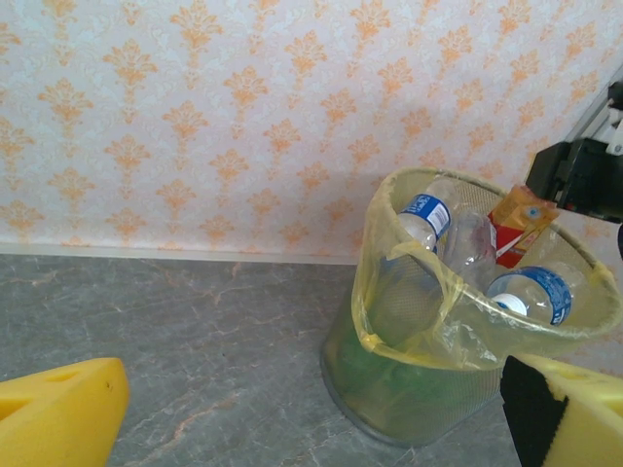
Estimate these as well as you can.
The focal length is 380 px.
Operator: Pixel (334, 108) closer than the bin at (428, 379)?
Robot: No
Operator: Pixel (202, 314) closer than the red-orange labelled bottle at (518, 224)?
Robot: No
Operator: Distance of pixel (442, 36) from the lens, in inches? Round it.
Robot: About 21 inches
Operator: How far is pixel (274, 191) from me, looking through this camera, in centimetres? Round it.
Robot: About 65 centimetres
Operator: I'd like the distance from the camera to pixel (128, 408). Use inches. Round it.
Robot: About 17 inches
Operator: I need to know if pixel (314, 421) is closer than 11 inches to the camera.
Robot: No
